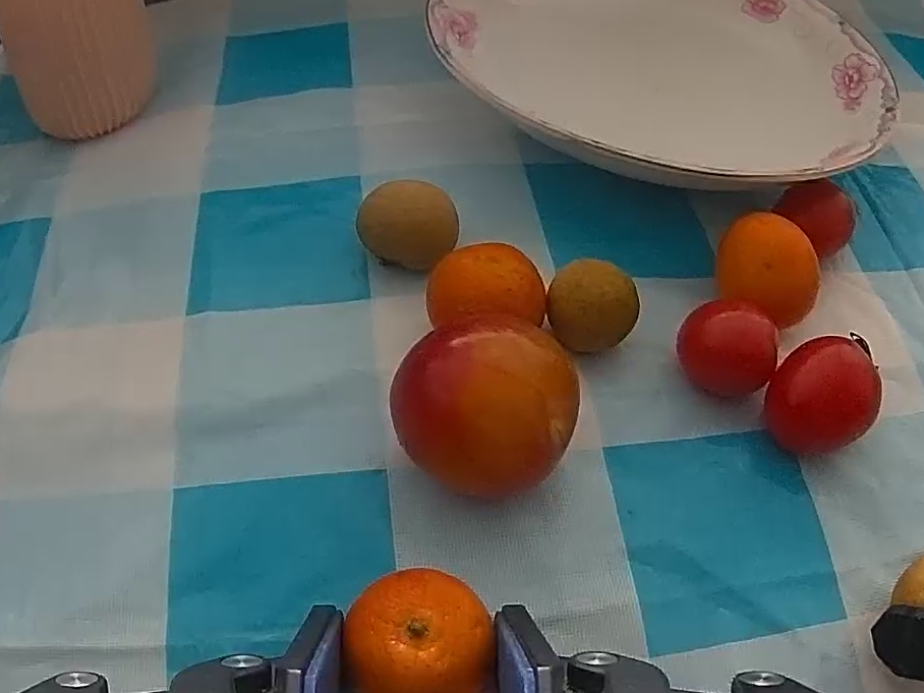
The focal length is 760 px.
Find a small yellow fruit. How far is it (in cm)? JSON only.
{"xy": [592, 305], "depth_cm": 19.7}
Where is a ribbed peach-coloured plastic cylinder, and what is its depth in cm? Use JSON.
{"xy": [78, 48], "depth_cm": 23.0}
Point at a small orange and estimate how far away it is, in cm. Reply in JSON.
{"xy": [417, 636], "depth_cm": 13.8}
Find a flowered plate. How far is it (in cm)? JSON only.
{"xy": [660, 62], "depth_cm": 27.4}
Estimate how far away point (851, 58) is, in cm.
24.8
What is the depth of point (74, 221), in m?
0.242
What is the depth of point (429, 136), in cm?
26.0
